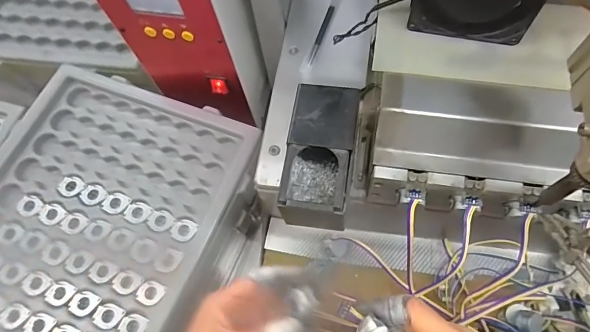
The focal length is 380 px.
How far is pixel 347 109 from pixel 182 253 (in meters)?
0.240

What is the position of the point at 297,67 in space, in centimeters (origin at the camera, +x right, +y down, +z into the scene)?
(0.4, -10.7, 41.6)

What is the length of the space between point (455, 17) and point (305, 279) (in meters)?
0.226

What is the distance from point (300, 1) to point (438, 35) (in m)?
0.204

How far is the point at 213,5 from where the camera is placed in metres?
0.358

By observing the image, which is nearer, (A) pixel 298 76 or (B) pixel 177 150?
(A) pixel 298 76

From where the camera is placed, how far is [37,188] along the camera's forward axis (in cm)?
46.9

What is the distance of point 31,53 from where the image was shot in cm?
60.0

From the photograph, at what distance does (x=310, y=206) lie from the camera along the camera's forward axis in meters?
0.291

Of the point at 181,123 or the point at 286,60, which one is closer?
the point at 286,60

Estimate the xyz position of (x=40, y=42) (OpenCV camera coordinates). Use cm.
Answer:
(-38.2, -18.6, 61.1)

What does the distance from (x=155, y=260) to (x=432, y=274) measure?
0.314 metres

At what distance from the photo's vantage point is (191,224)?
42.9 cm

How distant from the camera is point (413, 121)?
0.412 meters

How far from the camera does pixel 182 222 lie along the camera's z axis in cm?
43.2

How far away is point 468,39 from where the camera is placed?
0.311 m

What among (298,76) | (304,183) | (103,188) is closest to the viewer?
(304,183)

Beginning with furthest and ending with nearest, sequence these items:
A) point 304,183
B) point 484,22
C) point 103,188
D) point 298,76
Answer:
point 103,188 > point 298,76 > point 304,183 > point 484,22

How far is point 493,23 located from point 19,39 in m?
0.653

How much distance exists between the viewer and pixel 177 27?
395 millimetres

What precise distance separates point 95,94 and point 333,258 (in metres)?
0.378

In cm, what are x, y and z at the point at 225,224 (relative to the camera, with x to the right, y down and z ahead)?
(-7.8, 6.8, 43.5)

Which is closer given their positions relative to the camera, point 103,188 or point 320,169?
point 320,169
